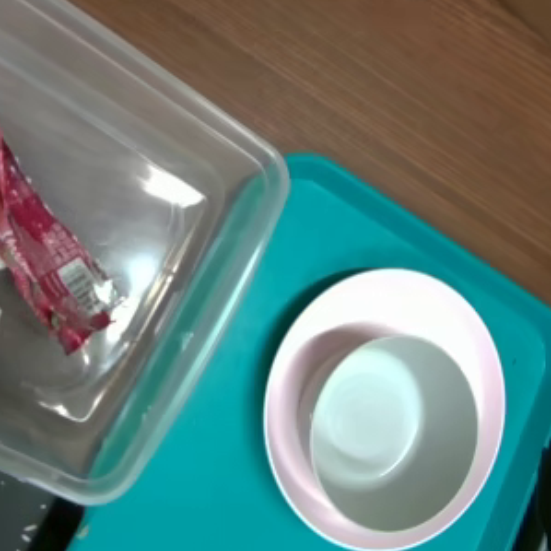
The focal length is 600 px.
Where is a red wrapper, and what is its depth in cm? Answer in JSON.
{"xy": [63, 282], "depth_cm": 32.1}
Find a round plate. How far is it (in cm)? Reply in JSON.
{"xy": [391, 301], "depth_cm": 41.6}
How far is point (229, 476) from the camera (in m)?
0.380
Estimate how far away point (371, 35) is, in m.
0.440
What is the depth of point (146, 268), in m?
0.371
